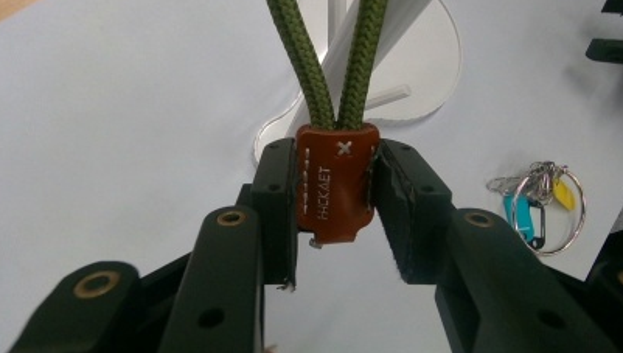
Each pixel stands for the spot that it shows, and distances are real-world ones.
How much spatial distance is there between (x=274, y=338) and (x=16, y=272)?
0.568 feet

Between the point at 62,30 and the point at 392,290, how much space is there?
1.065 ft

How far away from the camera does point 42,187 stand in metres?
0.229

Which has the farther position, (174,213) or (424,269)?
(174,213)

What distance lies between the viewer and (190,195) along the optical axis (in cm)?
25.2

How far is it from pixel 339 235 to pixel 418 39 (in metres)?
0.272

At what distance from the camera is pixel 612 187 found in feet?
1.179

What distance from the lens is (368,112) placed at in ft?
0.952

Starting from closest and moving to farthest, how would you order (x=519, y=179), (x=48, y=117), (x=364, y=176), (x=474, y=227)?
(x=474, y=227) < (x=364, y=176) < (x=48, y=117) < (x=519, y=179)

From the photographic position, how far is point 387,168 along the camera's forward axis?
0.096 meters

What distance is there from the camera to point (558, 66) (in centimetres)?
37.5

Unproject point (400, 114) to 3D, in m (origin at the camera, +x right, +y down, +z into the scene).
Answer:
(0.078, -0.055, 0.296)

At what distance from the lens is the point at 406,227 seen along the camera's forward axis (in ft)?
0.269

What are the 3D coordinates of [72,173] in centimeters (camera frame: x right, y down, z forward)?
(-16.7, -0.2, 23.5)

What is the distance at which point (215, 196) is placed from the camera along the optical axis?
0.256 metres

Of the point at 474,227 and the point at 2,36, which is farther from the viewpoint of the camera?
the point at 2,36

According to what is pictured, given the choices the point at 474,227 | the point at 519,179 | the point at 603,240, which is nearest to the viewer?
the point at 474,227

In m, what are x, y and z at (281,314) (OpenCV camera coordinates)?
(-0.022, 0.102, 0.251)

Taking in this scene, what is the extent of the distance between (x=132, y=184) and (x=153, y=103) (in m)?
0.064

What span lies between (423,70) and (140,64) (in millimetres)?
243

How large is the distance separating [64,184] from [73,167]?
0.013 metres

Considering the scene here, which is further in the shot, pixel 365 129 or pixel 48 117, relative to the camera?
pixel 48 117

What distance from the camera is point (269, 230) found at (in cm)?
8.0
